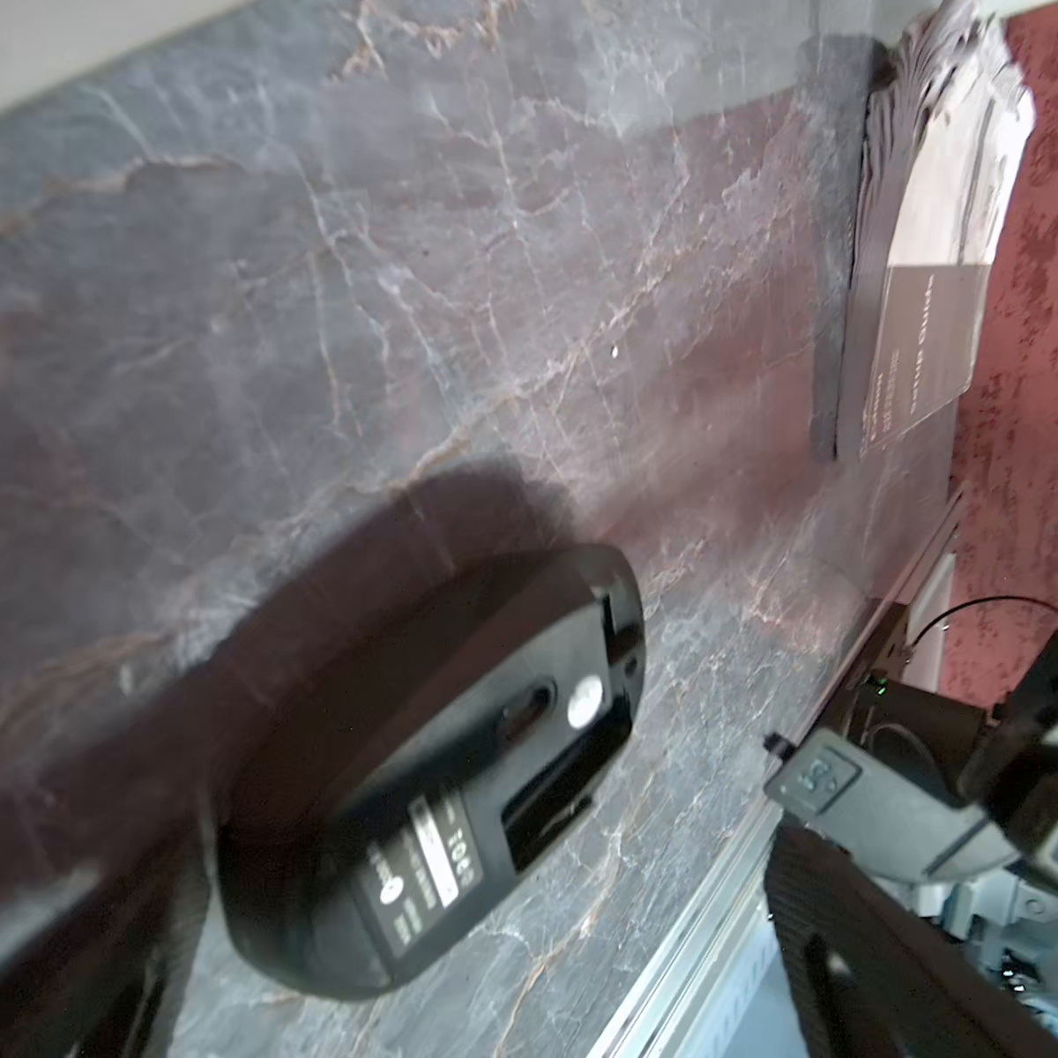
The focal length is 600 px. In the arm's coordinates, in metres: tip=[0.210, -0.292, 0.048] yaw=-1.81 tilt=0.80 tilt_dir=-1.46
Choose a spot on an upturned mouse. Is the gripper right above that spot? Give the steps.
Upturned mouse: at (426, 796)
Where the gripper would land: (450, 831)
Error right in the image ≈ -0.004 m
Error up in the image ≈ 0.007 m
Image right, in the arm's axes = (cos(yaw), sin(yaw)) = (cos(-1.81), sin(-1.81)) = (-0.237, -0.972)
Image up, in the arm's axes = (-sin(yaw), cos(yaw)) = (0.972, -0.237)
Move = error right × image right + error up × image up = -0.004 × (-0.237, -0.972) + 0.007 × (0.972, -0.237) = (0.008, 0.002) m
Target = tip + move = (0.210, -0.292) + (0.008, 0.002) = (0.218, -0.290) m
Length of the move = √(0.008² + 0.002²) = 0.008 m
Lined up (within 0.02 m)? 0.008 < 0.02, so yes
